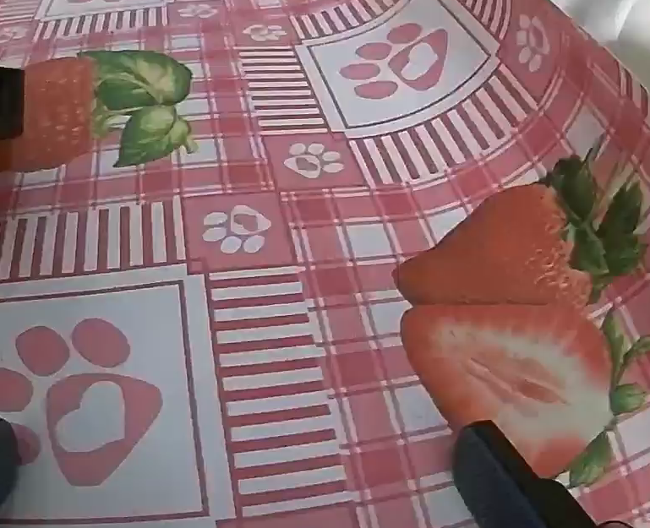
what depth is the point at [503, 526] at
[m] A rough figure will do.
0.09
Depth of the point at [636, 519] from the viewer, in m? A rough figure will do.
0.10
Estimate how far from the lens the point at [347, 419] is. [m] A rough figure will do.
0.12
